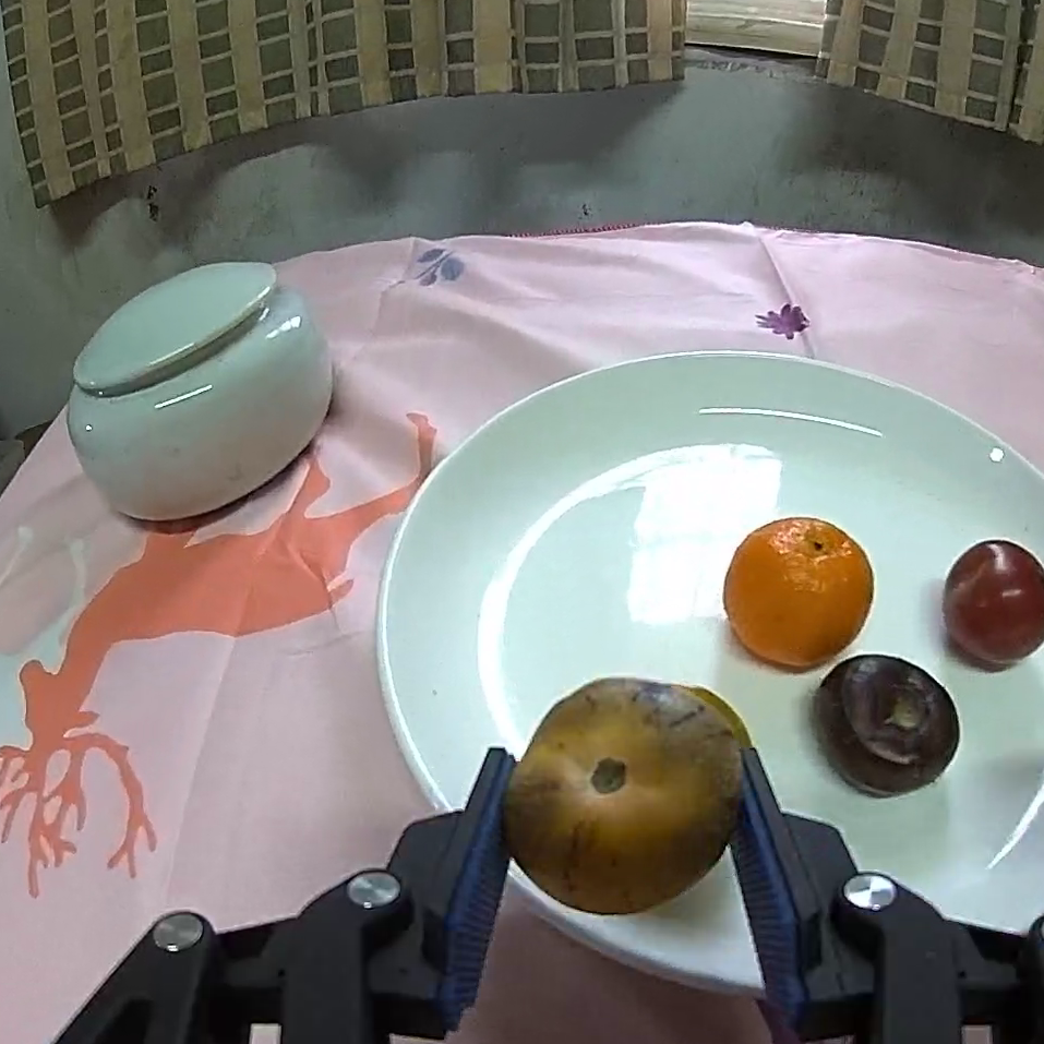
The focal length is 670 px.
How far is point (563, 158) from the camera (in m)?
0.756
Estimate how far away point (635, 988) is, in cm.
14.9
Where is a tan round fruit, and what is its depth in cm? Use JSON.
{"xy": [621, 804], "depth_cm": 9.6}
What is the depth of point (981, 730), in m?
0.191
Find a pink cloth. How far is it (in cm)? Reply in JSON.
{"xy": [172, 685], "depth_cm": 20.3}
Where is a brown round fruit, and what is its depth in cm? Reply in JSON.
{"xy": [997, 607], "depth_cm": 18.8}
